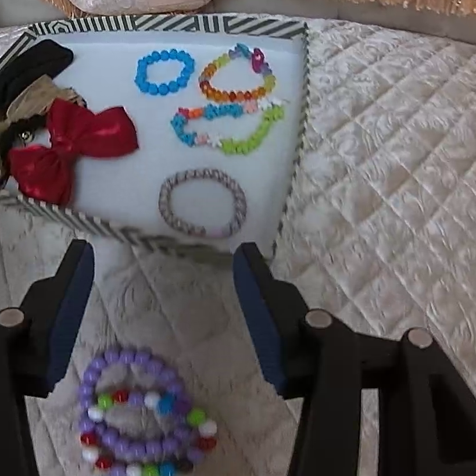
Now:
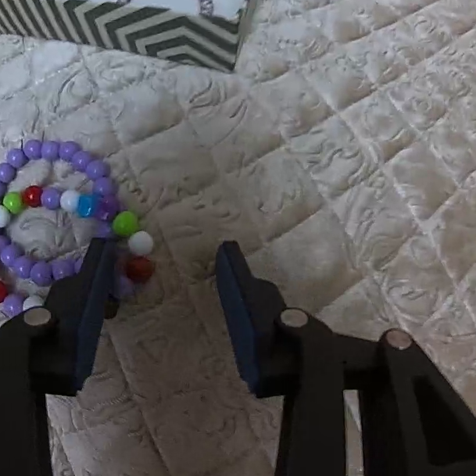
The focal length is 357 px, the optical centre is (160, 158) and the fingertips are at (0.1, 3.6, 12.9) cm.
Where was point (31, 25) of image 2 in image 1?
[82, 226]
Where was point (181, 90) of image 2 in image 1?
[226, 296]
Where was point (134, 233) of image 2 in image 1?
[203, 422]
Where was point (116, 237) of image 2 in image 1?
[190, 426]
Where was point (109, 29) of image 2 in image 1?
[160, 247]
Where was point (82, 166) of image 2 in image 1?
[157, 373]
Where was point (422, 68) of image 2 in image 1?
[426, 232]
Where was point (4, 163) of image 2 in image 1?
[90, 367]
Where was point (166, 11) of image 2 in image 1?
[211, 246]
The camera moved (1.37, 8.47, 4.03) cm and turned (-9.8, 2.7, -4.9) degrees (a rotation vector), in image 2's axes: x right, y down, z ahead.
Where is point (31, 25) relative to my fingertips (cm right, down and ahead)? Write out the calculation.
In image 1: (82, 226)
Lens distortion: too large to triangulate
Estimated depth ≈ 20.1 cm
Right of the camera ≈ -8.0 cm
Down from the camera ≈ -8.3 cm
Offset = (right, down, depth) - fingertips = (-8.0, -8.3, 20.1) - (0.1, 3.6, 12.9) = (-8.1, -11.9, 7.2) cm
Is that point where the fingertips would close? no
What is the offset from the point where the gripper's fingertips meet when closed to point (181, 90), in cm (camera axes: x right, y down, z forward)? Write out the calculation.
In image 1: (226, 296)
Lens distortion: too large to triangulate
Estimated depth ≈ 17.5 cm
Right of the camera = (x - centre x) · depth / focal length = (181 - 160) · 17.5 / 357 = 1.0 cm
Down from the camera = (y - centre y) · depth / focal length = (90 - 158) · 17.5 / 357 = -3.3 cm
Offset = (right, down, depth) - fingertips = (1.0, -3.3, 17.5) - (0.1, 3.6, 12.9) = (0.9, -6.9, 4.6) cm
Is that point where the fingertips would close? no
